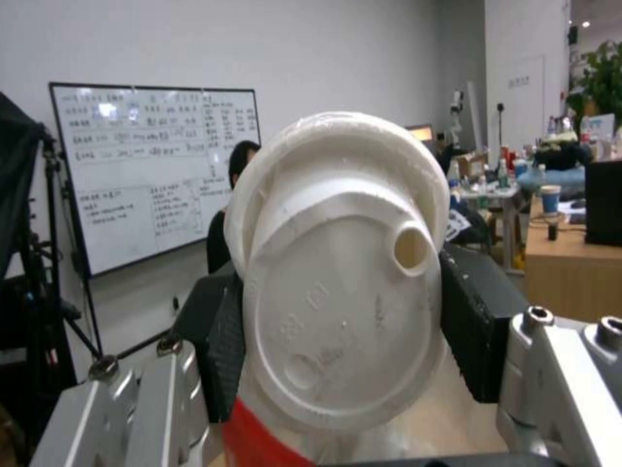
In this image, the depth of point (197, 43) is roughly 255 centimeters.
In the real scene, point (197, 43) and point (186, 137) are separated by 62 centimeters, point to point.
The camera depth at point (186, 137) is 242 centimeters.
